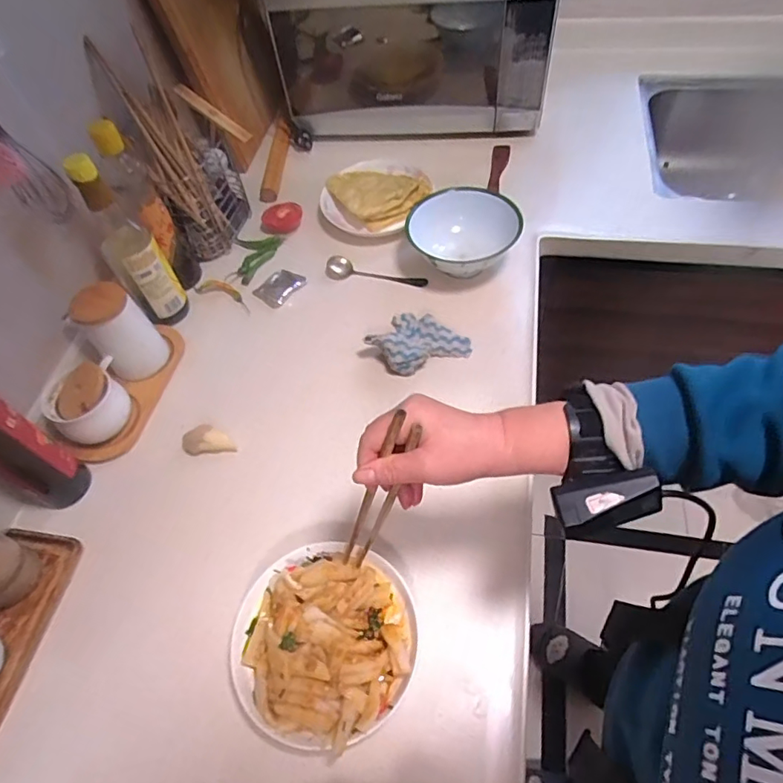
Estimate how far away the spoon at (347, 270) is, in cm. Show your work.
Opposite edges: (325, 269), (426, 278)
Physical span across the line of sight ≈ 15.3 cm
Span in the image = √((426 − 325)² + (278 − 269)²) = 101 px
Focal length ≈ 530 px
Depth = focal length × physical span ÷ span in the image = 530 × 15.3 ÷ 101 = 80.3 cm
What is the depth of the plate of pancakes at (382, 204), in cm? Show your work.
Opposite edges: (321, 191), (431, 191)
Physical span across the line of sight ≈ 18.2 cm
Span in the image = 431 − 321 = 110 px
Depth = focal length × physical span ÷ span in the image = 530 × 18.2 ÷ 110 = 87.7 cm
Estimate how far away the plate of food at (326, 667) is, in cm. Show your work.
Opposite edges: (323, 542), (323, 752)
Physical span across the line of sight ≈ 19.9 cm
Span in the image = 752 − 542 = 210 px
Depth = focal length × physical span ÷ span in the image = 530 × 19.9 ÷ 210 = 50.2 cm
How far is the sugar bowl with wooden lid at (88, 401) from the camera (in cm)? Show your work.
Opposite edges: (51, 425), (124, 387)
Physical span across the line of sight ≈ 10.2 cm
Span in the image = √((124 − 51)² + (425 − 387)²) = 82 px
Depth = focal length × physical span ÷ span in the image = 530 × 10.2 ÷ 82 = 65.9 cm
